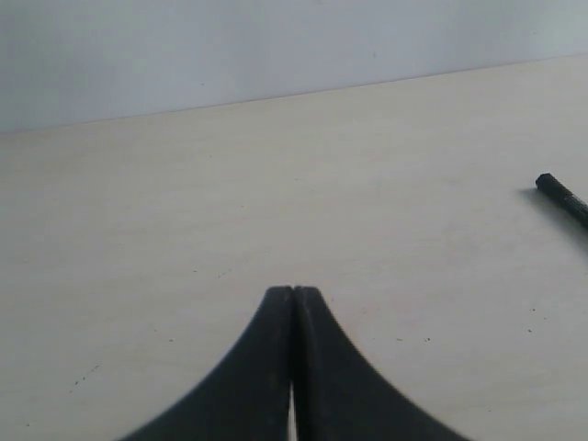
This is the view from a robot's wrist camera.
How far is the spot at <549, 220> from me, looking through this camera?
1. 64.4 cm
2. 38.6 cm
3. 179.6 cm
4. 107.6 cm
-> 2
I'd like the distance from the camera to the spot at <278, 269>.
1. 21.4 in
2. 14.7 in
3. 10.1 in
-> 2
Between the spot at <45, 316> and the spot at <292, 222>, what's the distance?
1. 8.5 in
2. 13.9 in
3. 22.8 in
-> 1
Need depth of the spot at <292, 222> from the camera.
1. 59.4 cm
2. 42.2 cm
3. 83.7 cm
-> 2
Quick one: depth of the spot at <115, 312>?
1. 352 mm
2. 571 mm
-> 1
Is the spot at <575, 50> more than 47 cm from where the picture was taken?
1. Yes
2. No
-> 1
